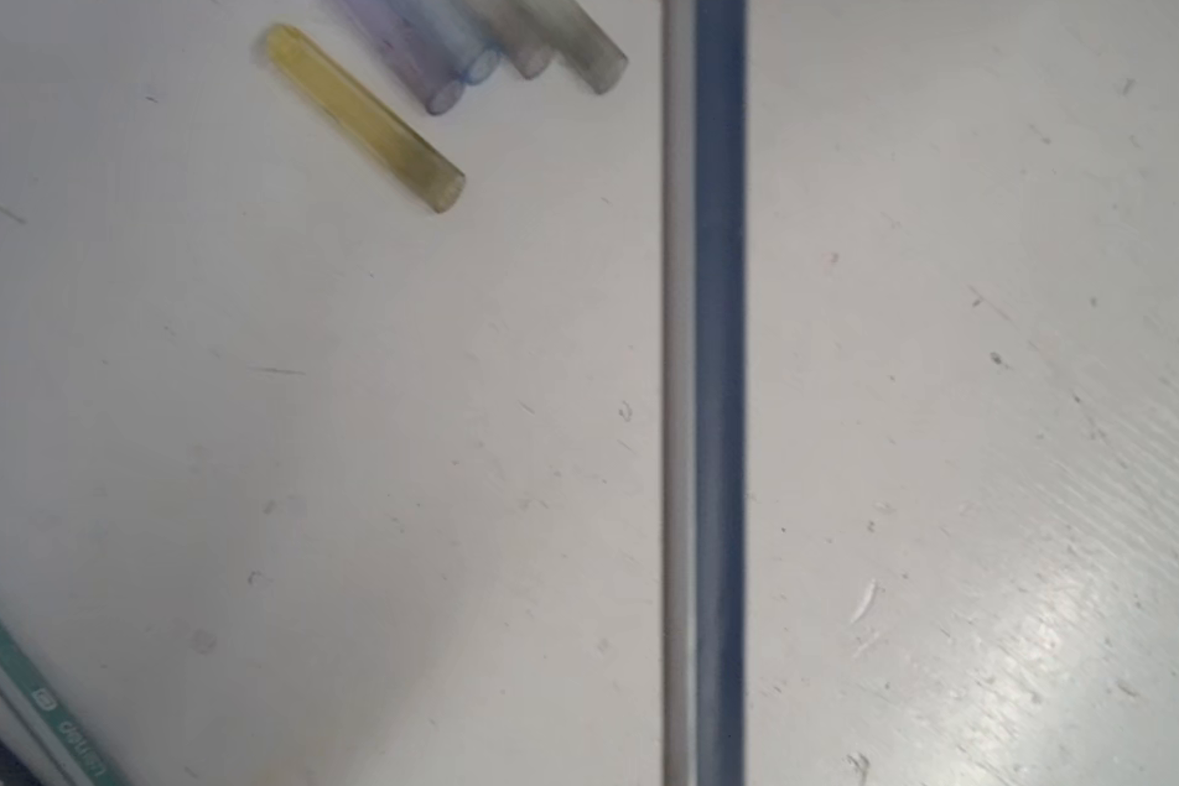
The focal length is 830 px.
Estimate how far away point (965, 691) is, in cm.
19.7
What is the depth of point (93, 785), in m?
0.169
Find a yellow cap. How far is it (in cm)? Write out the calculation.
Position in the image: (362, 120)
Endpoints: (265, 32), (456, 201)
Apparent size = √((456 - 265)² + (201 - 32)²) = 255 px
Actual size ≈ 5.5 cm
Distance from the camera = focal length × actual size / apparent size = 830 × 5.5 / 255 = 17.9 cm
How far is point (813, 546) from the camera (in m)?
0.194
